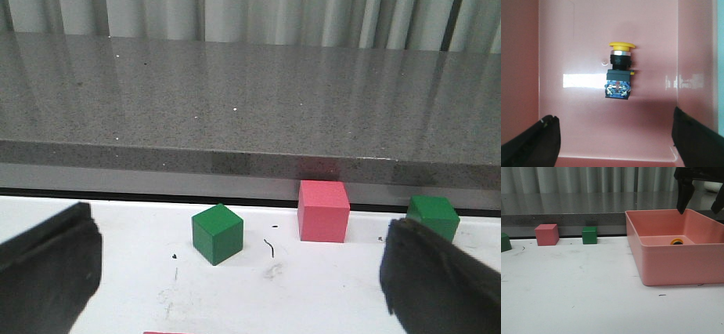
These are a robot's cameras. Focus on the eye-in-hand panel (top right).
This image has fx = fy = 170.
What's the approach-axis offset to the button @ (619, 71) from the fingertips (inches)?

Around 5.1 inches forward.

